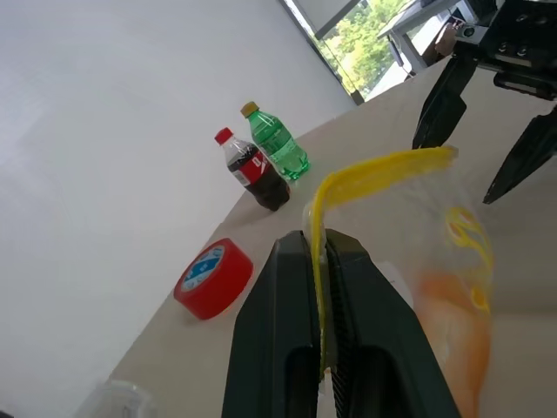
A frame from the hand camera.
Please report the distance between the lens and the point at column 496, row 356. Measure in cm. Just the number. 17.5
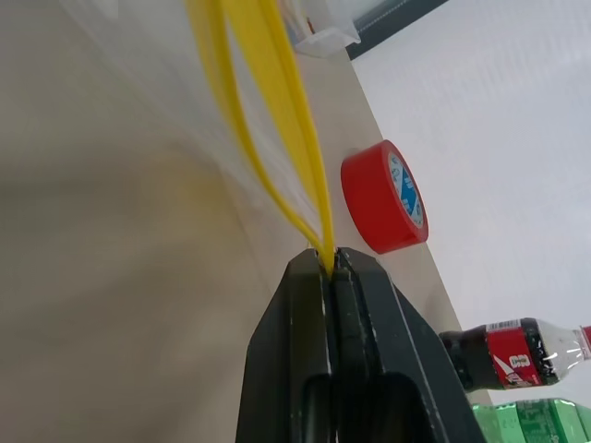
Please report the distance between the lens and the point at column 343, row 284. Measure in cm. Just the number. 7.3
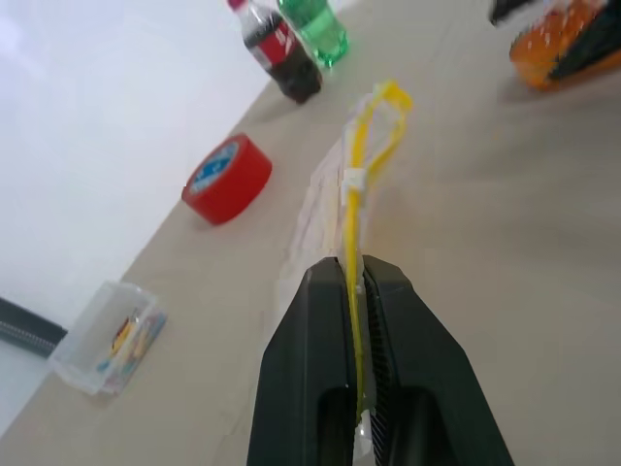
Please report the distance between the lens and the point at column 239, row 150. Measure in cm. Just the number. 42.8
